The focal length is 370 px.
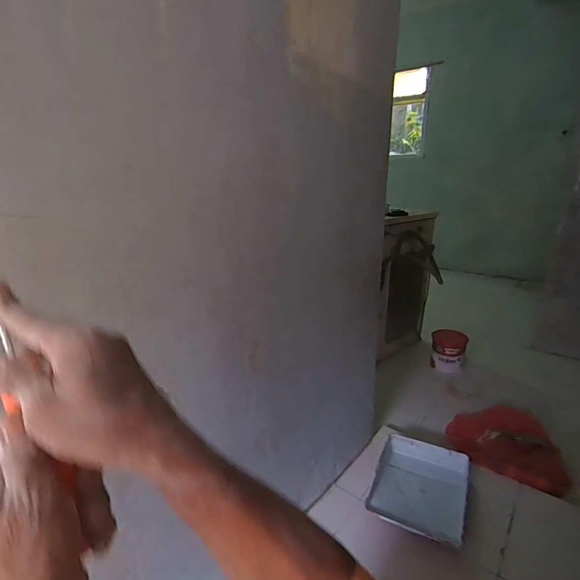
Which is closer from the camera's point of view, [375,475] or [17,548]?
[17,548]

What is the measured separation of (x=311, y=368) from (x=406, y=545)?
0.564m

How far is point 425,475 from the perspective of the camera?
127.8cm

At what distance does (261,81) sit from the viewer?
69.8cm

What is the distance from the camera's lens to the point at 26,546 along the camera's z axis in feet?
0.677

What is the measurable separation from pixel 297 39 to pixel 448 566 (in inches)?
52.49

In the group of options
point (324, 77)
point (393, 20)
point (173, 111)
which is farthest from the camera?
point (393, 20)

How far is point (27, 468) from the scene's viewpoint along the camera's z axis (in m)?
0.231

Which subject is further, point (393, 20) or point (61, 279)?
point (393, 20)

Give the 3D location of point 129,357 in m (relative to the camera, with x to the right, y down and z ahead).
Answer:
(-0.120, 0.051, 0.278)

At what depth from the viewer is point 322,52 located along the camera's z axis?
84.5 centimetres

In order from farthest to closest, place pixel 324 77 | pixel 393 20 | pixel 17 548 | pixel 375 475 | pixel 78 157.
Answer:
1. pixel 375 475
2. pixel 393 20
3. pixel 324 77
4. pixel 78 157
5. pixel 17 548

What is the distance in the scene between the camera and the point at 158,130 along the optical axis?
564mm

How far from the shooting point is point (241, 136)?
0.688m

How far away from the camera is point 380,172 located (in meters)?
1.166

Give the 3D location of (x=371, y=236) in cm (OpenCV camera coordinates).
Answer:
(25.6, -17.0, 117.9)

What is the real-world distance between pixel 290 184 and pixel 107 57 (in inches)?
16.95

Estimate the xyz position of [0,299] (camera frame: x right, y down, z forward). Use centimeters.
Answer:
(-20.4, 0.7, 26.3)

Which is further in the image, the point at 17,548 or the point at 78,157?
the point at 78,157

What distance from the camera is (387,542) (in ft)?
3.516

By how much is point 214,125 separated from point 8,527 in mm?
593

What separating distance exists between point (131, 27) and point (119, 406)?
519 mm

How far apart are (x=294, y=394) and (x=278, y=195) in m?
0.536
